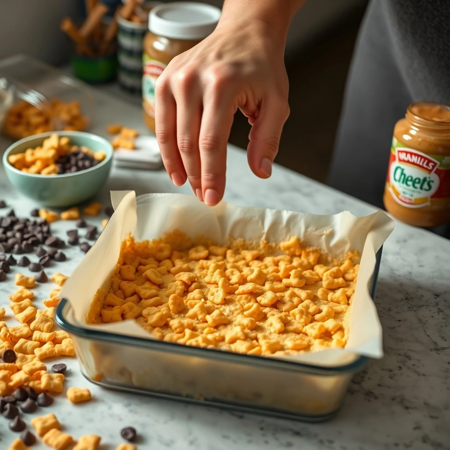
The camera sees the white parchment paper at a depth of 765 mm.
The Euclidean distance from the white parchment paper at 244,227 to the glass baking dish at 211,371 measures 186 mm.
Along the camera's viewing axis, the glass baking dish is 609 mm out.
